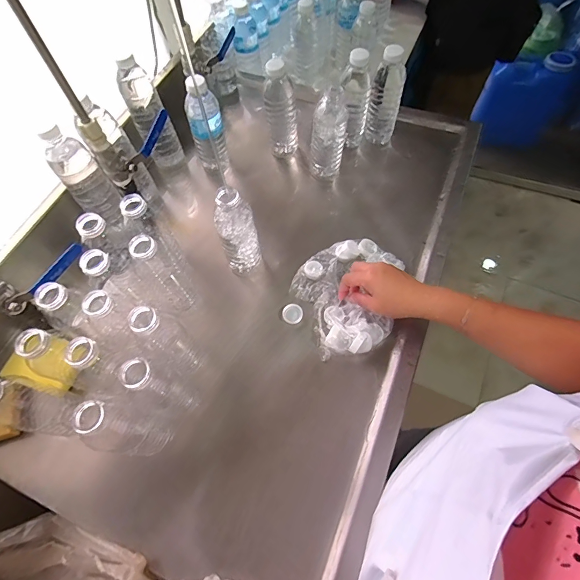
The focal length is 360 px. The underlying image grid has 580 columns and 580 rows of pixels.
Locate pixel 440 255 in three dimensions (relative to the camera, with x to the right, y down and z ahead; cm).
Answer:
(25.0, -5.7, 60.3)

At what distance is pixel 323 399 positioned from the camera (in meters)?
0.519

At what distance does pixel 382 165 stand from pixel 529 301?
4.152 ft

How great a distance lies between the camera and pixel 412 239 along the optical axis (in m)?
0.624

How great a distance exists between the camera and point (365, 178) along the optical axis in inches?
27.99

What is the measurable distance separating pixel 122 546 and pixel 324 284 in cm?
44.1

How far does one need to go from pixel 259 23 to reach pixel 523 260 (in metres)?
1.428

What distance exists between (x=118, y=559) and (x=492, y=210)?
1.848m

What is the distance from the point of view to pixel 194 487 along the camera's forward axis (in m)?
0.482

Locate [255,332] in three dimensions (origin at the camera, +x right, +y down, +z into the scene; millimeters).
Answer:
(-56, 70, 593)

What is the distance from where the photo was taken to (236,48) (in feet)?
2.643

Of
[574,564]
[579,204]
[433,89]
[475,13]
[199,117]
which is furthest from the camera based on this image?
[579,204]

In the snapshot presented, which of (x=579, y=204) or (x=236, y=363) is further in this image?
(x=579, y=204)

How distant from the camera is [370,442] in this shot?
481 mm

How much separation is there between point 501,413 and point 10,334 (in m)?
0.678

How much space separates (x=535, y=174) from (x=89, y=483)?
2.350 m

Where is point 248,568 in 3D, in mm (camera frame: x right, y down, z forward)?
(-51, 339, 439)

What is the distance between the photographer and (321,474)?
49.1 centimetres

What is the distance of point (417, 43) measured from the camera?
1008 mm

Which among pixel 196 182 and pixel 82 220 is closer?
pixel 82 220

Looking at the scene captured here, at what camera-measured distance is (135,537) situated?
17.87 inches

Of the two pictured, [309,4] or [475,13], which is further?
[475,13]

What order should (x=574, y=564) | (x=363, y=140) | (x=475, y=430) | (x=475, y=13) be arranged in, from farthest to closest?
(x=475, y=13) > (x=363, y=140) > (x=475, y=430) > (x=574, y=564)
